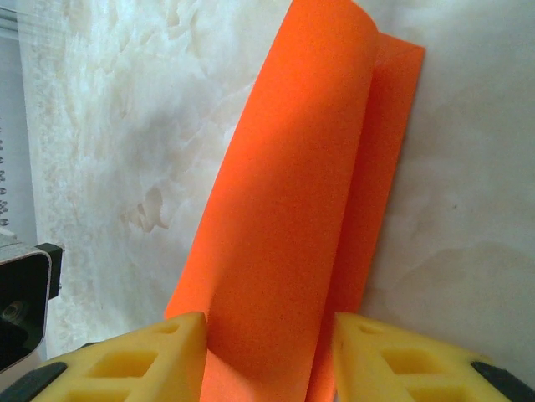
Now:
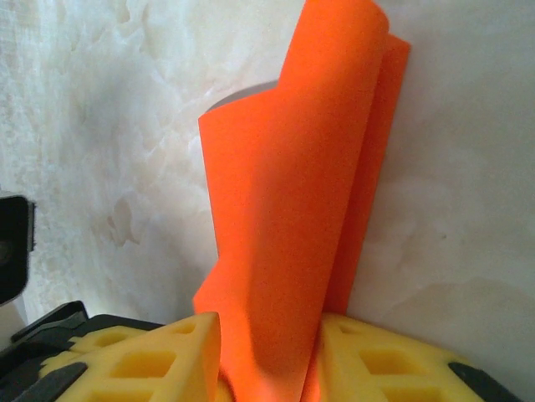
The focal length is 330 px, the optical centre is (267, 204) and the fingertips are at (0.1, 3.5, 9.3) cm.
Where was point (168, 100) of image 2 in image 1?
[208, 95]
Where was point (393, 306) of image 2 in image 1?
[407, 272]
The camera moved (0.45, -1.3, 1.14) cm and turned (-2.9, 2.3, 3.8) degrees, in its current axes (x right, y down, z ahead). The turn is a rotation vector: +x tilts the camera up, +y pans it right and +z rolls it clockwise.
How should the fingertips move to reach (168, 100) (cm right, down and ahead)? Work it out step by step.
Match in image 1: (208, 95)
Lens distortion: small
With the camera's turn undone = (208, 95) rotated by (2.9, -2.3, -3.8) degrees = (185, 80)
Disparity in y = 80 - 100 = -20 px
Pixels from centre = 80 - 204 = -124 px
Depth = (focal length * move down - pixels from centre * move ahead) / disparity = (330 * (-1.3) - (-124) * 1.14) / (-20) = (-429 - (-141.36)) / (-20) = -287.64 / (-20) = 14.4 cm
Right of the camera = (x - centre x) * depth / focal length = (168 - 267) * 14.4 / 330 = -4.3 cm
Down from the camera = (y - centre y) * depth / focal length = (100 - 204) * 14.4 / 330 = -4.5 cm
Offset = (right, down, depth) - fingertips = (-4.3, -4.5, 14.4) - (0.1, 3.5, 9.3) = (-4.4, -8.0, 5.1) cm
Would closing now pinch that exact spot? no
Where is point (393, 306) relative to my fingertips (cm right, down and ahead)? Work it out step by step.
Match in image 1: (407, 272)
Lens distortion: small
With the camera's turn undone = (407, 272) rotated by (2.9, -2.3, -3.8) degrees = (394, 245)
Disparity in y = 245 - 306 = -61 px
Pixels from centre = 245 - 204 = 41 px
Depth = (focal length * move down - pixels from centre * move ahead) / disparity = (330 * (-1.3) - 41 * 1.14) / (-61) = (-429 - 46.74) / (-61) = -475.74 / (-61) = 7.8 cm
Right of the camera = (x - centre x) * depth / focal length = (393 - 267) * 7.8 / 330 = 3.0 cm
Down from the camera = (y - centre y) * depth / focal length = (306 - 204) * 7.8 / 330 = 2.4 cm
Offset = (right, down, depth) - fingertips = (3.0, 2.4, 7.8) - (0.1, 3.5, 9.3) = (2.9, -1.1, -1.5) cm
Would closing now pinch that exact spot? maybe
